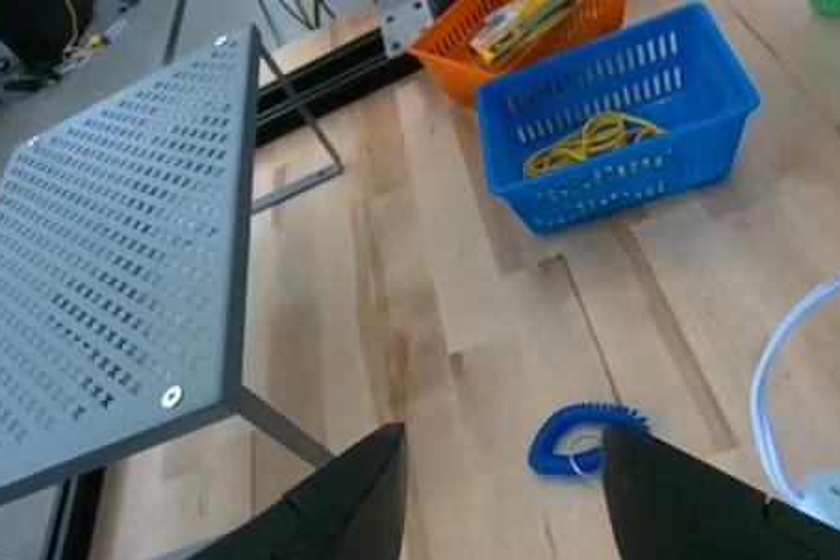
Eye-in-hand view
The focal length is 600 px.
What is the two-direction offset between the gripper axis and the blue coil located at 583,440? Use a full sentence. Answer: It's 2.2 inches to the right and 4.0 inches down in the gripper's frame.
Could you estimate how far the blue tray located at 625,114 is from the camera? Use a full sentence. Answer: The blue tray located at 625,114 is at a depth of 16.1 inches.
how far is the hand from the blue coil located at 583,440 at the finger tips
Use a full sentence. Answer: The distance separating the blue coil located at 583,440 from the fingertips is 8.4 inches.
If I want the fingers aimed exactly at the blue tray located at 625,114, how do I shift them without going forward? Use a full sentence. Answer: For a straight-on approach to the blue tray located at 625,114, shift the end effector 4.2 inches to the right and 2.4 inches up.
